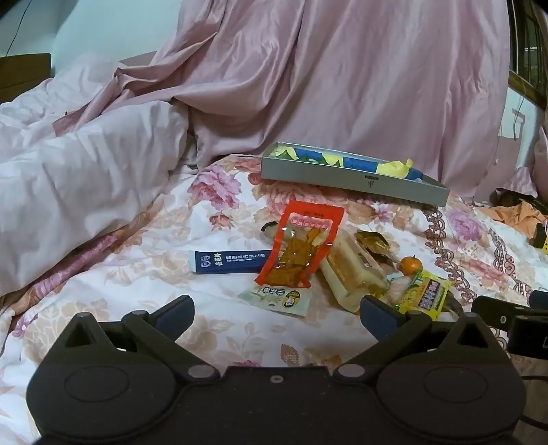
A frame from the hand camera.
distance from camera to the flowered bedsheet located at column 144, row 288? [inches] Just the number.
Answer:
10
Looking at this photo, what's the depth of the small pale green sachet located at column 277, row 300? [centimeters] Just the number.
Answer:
27
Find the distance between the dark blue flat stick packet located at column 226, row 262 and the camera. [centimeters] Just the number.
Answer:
31
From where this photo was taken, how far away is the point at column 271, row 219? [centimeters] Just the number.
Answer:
44
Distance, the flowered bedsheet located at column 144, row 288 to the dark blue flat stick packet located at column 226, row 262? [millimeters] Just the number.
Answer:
106
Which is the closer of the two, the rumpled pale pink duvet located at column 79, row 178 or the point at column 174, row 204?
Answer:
rumpled pale pink duvet located at column 79, row 178
